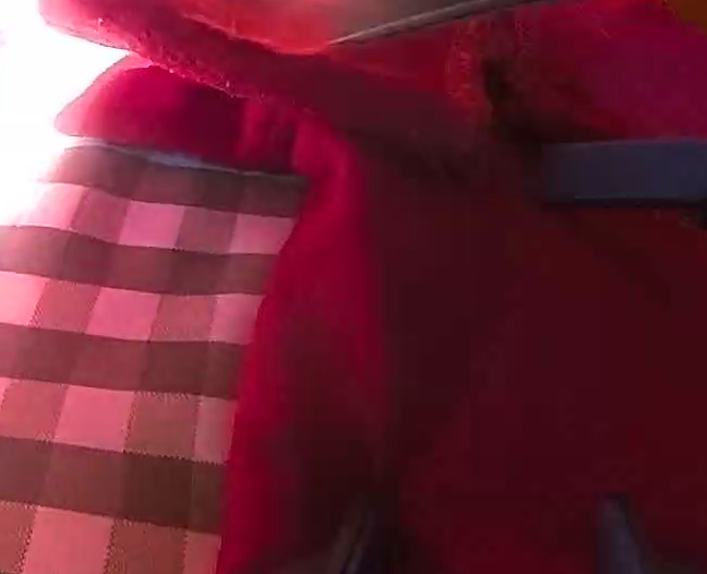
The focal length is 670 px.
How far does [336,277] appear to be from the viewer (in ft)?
0.483

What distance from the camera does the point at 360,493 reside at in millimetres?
118

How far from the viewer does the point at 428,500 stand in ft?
0.395

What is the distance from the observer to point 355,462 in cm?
12.2
